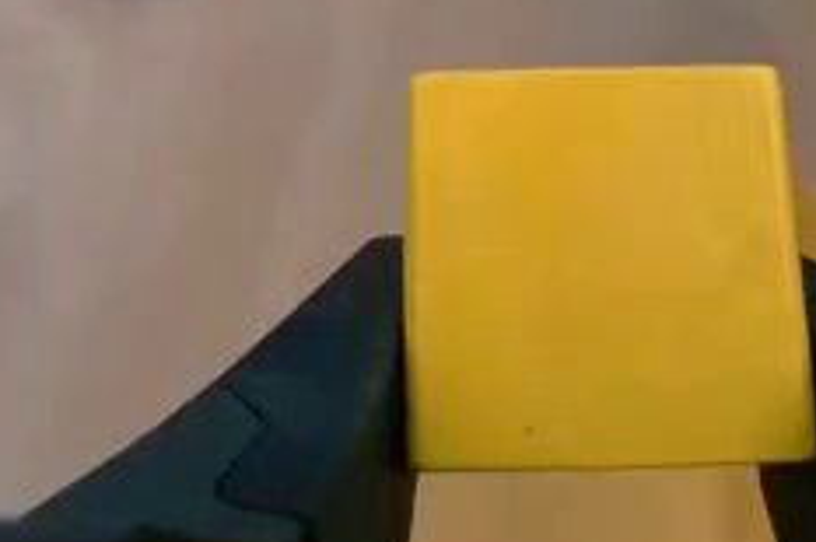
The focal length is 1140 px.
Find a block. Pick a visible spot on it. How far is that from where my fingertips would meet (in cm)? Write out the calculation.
Where the fingertips would meet: at (580, 315), depth ≈ 11.0 cm
Block: at (600, 246), depth ≈ 8.7 cm
Ahead = object depth − fingertip depth = 8.7 − 11.0 = -2.3 cm
Right of the fingertips ≈ 0.0 cm
Down from the fingertips ≈ -0.9 cm
Distance = √(ahead² + right² + down²) = √((-2.3)² + 0.0² + (-0.9)²) = 2.5 cm
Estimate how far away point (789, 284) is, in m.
0.09
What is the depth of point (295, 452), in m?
0.07
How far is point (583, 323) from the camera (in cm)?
8.6
